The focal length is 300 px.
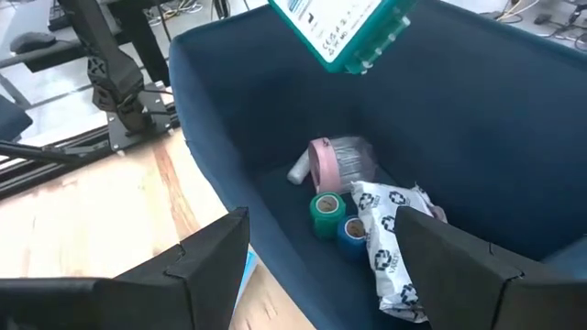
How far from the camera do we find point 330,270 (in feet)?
1.301

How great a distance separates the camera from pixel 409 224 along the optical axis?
0.094 m

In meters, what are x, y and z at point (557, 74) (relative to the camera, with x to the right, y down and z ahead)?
(0.216, -0.076, 0.242)

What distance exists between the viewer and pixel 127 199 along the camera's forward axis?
1.752 ft

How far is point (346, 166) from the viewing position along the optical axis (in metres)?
0.437

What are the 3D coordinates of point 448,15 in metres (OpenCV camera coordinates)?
(0.165, -0.162, 0.314)

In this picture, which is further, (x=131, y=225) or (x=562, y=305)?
(x=131, y=225)

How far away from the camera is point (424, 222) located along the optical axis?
9.0 cm

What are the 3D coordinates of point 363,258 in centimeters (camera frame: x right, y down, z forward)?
(9.1, 11.8, 38.7)

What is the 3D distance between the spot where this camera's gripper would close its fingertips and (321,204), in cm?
30.9

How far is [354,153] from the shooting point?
45.6cm

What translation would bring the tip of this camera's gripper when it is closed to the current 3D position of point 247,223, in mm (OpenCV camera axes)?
(-26, 0, -8)

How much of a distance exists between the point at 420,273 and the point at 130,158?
637 millimetres

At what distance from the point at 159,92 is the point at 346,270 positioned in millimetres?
582

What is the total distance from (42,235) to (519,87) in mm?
699

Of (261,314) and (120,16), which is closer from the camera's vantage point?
(261,314)

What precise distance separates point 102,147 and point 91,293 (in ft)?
2.230

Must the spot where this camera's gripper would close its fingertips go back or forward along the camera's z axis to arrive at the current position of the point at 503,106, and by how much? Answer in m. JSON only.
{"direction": "forward", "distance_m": 0.178}

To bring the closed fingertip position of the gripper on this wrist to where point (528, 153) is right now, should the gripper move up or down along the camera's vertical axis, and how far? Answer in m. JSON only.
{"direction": "up", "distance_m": 0.032}

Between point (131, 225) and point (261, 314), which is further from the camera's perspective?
point (131, 225)

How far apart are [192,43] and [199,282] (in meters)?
0.350

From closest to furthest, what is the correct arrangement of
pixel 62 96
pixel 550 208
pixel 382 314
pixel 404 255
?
1. pixel 404 255
2. pixel 550 208
3. pixel 382 314
4. pixel 62 96

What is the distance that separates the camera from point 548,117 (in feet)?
0.832

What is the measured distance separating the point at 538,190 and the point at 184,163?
534mm

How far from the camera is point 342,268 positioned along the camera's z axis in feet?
1.302

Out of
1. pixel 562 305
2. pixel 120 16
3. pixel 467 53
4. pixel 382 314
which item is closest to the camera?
pixel 562 305

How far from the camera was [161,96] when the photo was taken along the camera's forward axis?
0.705m
